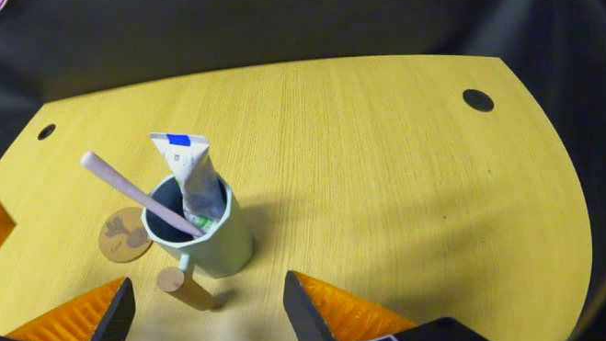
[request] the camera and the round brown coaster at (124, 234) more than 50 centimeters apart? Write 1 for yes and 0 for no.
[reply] 0
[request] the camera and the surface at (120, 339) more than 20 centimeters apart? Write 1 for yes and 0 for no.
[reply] 0
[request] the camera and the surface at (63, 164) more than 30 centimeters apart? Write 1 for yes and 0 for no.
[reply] 1
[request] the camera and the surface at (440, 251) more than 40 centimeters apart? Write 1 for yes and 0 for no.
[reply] 0
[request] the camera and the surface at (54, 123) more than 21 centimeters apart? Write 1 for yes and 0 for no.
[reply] 1
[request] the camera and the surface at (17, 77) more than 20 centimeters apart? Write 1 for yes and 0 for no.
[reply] 1
